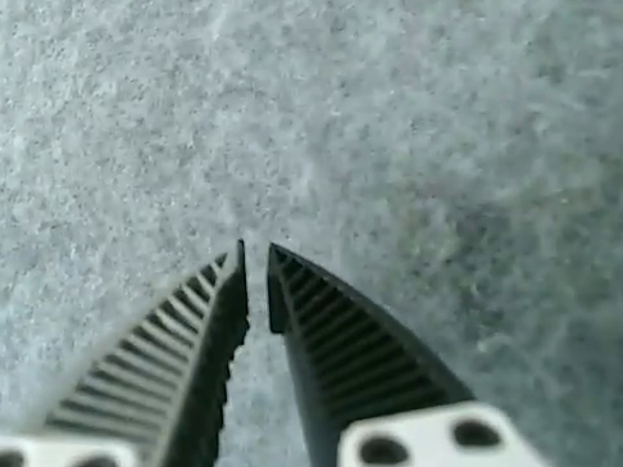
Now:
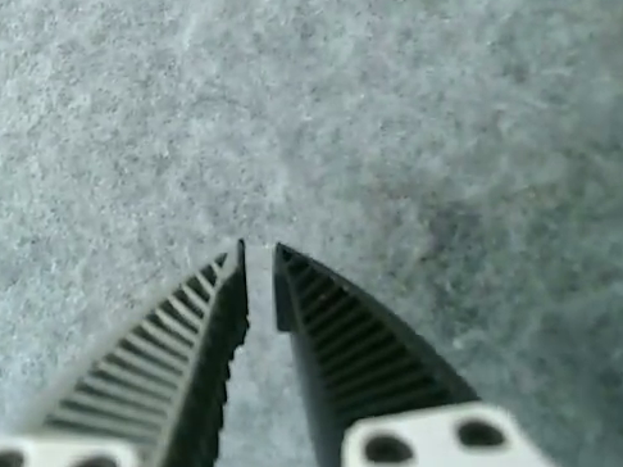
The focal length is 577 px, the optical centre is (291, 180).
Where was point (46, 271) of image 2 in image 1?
[66, 256]
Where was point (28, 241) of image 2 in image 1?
[49, 226]
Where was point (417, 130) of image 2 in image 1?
[448, 129]
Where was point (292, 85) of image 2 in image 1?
[322, 79]
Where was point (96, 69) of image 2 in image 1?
[124, 58]
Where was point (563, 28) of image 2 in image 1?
[602, 30]
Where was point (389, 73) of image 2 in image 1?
[420, 71]
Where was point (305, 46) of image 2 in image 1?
[335, 40]
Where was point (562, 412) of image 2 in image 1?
[587, 421]
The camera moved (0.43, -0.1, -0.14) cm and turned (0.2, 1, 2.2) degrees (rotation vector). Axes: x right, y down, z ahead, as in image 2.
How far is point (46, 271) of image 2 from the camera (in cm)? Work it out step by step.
In image 1: (66, 256)
Lens distortion: small
Corrected for the turn = (66, 256) rotated by (-0.2, -1, -2.2) degrees = (57, 267)
Disparity in x = 57 - 46 = 11 px
Pixels from centre = 57 - 291 = -234 px
Depth = (focal length · move right - pixels from centre · move ahead) / disparity = (577 · 0.43 - (-234) · (-0.14)) / 11 = (248.11 - 32.76) / 11 = 215.35 / 11 = 19.6 cm
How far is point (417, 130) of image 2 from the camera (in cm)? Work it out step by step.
In image 1: (448, 129)
Lens distortion: small
Corrected for the turn = (448, 129) rotated by (-0.2, -1, -2.2) degrees = (435, 125)
Disparity in x = 435 - 417 = 18 px
Pixels from centre = 435 - 291 = 144 px
Depth = (focal length · move right - pixels from centre · move ahead) / disparity = (577 · 0.43 - 144 · (-0.14)) / 18 = (248.11 - (-20.16)) / 18 = 268.27 / 18 = 14.9 cm
